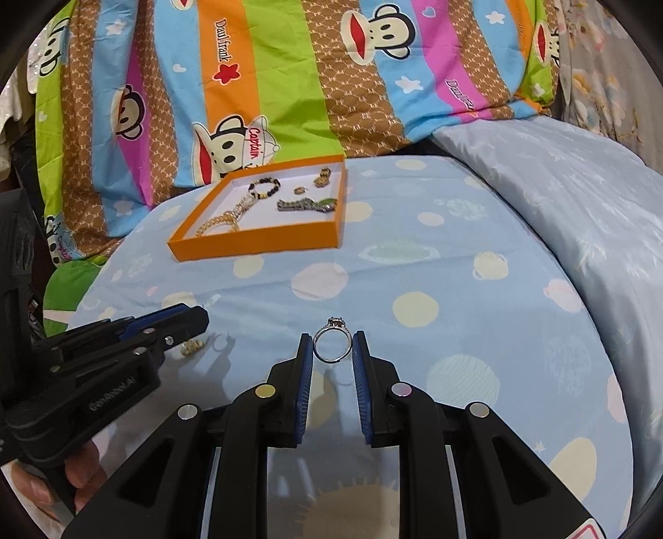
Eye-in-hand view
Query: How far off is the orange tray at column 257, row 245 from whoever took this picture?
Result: Around 25.7 cm.
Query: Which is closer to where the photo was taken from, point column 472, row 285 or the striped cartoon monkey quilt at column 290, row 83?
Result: It's point column 472, row 285.
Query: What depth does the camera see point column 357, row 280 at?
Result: Approximately 21.7 cm.
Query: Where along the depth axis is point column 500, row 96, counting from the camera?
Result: Depth: 43.4 cm.
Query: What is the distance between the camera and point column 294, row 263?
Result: I'd say 24.5 cm.
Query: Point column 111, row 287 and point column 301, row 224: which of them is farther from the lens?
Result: Point column 111, row 287 is further.
